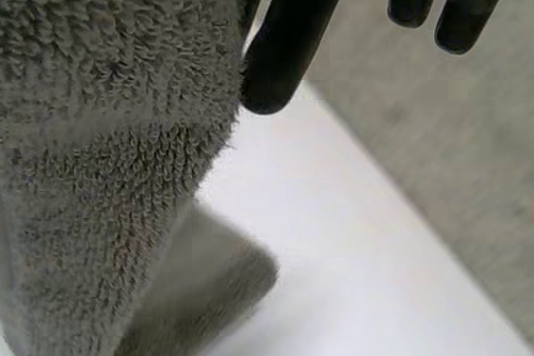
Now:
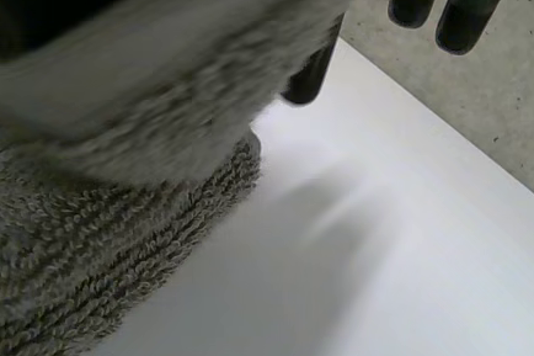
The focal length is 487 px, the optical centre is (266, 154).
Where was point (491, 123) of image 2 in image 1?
[456, 229]
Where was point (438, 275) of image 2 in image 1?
[383, 339]
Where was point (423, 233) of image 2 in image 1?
[380, 309]
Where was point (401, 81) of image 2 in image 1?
[397, 184]
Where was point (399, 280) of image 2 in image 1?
[355, 339]
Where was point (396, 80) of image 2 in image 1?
[393, 182]
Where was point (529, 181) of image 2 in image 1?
[477, 277]
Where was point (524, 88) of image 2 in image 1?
[483, 209]
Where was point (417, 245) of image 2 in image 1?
[373, 317]
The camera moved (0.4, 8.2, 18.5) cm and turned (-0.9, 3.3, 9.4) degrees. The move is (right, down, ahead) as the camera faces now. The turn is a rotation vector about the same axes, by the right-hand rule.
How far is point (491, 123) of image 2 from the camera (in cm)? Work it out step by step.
In image 1: (456, 229)
Lens distortion: small
With the camera's turn undone = (456, 229) rotated by (0.9, -3.3, -9.4) degrees = (433, 191)
Parallax in y = 191 − 123 = 68 px
Pixels from centre = 191 − 154 = 37 px
Depth = (focal length × move down − pixels from centre × move ahead) / parallax = (487 × 8.2 − 37 × 18.5) / 68 = (3993.4 − 684.5) / 68 = 3308.9 / 68 = 48.7 cm
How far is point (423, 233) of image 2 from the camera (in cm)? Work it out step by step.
In image 1: (380, 309)
Lens distortion: small
With the camera's turn undone = (380, 309) rotated by (0.9, -3.3, -9.4) degrees = (373, 281)
Parallax in x = 373 − 423 = -50 px
Pixels from centre = 373 − 266 = 107 px
Depth = (focal length × move right − pixels from centre × move ahead) / parallax = (487 × 0.4 − 107 × 18.5) / (-50) = (194.8 − 1979.5) / (-50) = -1784.7 / (-50) = 35.7 cm
